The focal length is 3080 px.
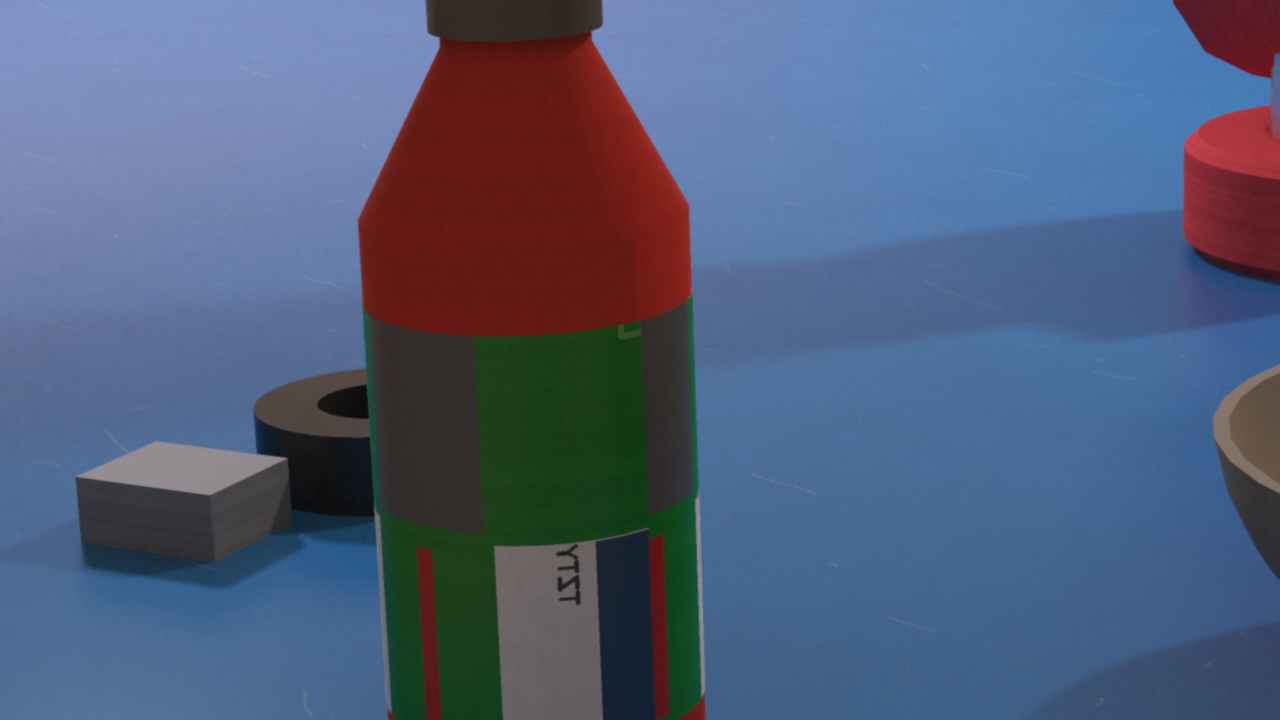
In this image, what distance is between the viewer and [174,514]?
2.239ft

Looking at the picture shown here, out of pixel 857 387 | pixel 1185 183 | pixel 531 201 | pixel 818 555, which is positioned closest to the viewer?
pixel 531 201

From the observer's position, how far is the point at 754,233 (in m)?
0.981

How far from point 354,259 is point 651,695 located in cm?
45.1

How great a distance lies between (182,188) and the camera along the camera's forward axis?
1084 millimetres

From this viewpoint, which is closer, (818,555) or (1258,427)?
(1258,427)

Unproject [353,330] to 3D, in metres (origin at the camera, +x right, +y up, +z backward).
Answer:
(-0.082, 0.008, -0.878)

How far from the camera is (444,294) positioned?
51.0 centimetres

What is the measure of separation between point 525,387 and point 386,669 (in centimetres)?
6.7

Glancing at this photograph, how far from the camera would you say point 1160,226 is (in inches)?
38.21

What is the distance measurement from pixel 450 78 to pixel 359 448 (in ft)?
0.664

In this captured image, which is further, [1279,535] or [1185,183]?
[1185,183]

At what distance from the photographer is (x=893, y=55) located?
1.304 meters

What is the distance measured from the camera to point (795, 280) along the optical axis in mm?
918

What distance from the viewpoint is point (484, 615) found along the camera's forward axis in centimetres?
52.3

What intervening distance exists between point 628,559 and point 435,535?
0.109 ft

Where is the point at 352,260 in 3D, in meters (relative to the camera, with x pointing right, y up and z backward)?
(-0.090, 0.031, -0.965)
